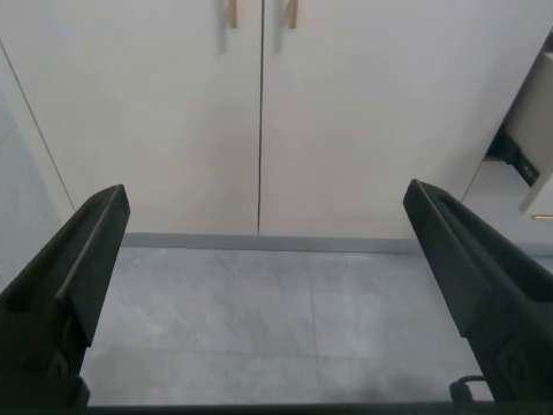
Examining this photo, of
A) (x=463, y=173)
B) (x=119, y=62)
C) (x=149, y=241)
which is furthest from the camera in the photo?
(x=149, y=241)

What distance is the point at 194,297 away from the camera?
0.896 meters

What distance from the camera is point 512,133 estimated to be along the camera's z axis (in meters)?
0.683

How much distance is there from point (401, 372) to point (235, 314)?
37.3 cm

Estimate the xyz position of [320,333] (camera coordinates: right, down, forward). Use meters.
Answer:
(0.096, 0.281, 0.846)

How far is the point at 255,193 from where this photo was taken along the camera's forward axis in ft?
2.597

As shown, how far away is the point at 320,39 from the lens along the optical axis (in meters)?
0.571

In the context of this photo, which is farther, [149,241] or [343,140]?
[149,241]

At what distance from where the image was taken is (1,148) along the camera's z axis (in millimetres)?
599

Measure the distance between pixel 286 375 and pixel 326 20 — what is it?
657 millimetres

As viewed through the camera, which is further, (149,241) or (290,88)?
(149,241)

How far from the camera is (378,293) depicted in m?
0.936

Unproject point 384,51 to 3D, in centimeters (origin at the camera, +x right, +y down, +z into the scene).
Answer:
(16.2, -23.8, 58.9)

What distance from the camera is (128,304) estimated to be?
2.841ft

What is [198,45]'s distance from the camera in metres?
0.567

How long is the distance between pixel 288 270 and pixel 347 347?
0.785 ft

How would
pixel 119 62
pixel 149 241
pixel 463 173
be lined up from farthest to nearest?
pixel 149 241
pixel 463 173
pixel 119 62

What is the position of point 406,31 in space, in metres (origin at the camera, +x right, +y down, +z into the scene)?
(0.188, -0.258, 0.569)

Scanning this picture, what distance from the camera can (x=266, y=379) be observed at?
2.499 feet

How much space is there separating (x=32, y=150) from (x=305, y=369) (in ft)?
2.312

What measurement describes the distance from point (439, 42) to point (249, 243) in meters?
0.627

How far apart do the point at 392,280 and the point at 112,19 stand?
2.703 feet

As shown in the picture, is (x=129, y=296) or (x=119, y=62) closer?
(x=119, y=62)
